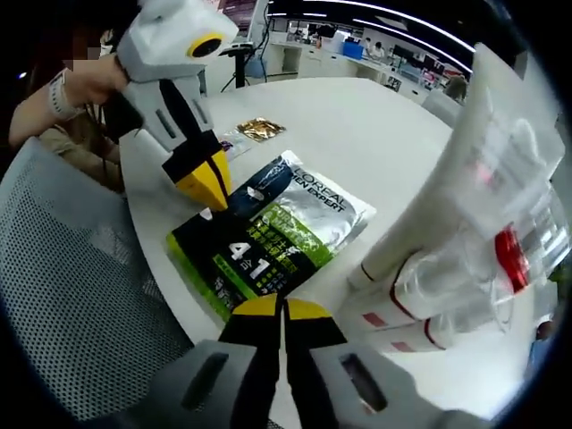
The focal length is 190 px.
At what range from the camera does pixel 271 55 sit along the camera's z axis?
2469 mm

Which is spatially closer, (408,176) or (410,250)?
(410,250)

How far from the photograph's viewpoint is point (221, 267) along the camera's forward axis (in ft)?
0.433

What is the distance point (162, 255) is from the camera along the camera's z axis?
149mm

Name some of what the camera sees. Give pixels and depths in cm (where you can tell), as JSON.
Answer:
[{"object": "grey mesh chair", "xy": [79, 296]}, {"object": "pouch", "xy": [317, 208], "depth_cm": 16.4}]

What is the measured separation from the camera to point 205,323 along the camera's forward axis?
121mm

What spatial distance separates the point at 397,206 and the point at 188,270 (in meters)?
0.246

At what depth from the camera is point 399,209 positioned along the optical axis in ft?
0.690

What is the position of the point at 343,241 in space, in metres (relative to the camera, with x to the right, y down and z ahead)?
(0.050, 0.023, 0.152)

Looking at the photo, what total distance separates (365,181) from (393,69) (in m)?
4.483

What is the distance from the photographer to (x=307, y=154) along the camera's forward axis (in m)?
0.253

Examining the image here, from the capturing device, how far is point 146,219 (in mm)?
169

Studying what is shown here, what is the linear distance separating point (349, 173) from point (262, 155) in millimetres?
120

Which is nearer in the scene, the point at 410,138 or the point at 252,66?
the point at 410,138

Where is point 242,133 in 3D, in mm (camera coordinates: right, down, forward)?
(-66, -127, 273)

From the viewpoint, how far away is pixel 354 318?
0.351 feet

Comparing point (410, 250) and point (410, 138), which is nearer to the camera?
point (410, 250)

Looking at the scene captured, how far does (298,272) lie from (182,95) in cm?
17.3
